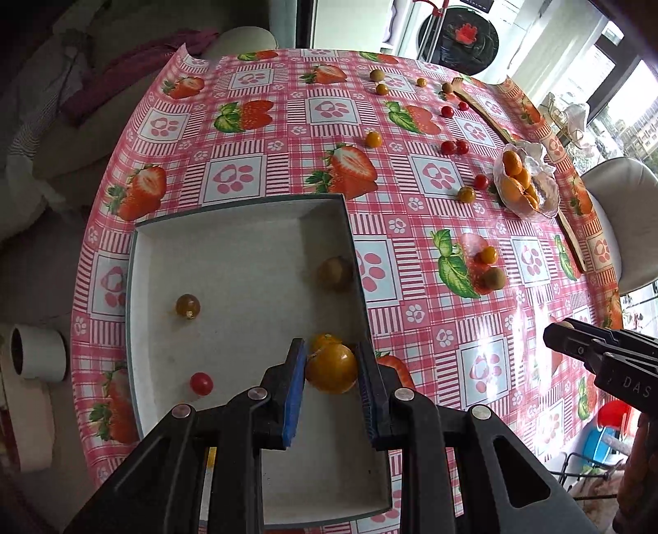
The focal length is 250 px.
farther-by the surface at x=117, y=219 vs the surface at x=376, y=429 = 13.9 cm
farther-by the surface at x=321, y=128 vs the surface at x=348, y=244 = 7.4 cm
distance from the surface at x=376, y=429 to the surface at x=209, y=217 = 22.4 cm
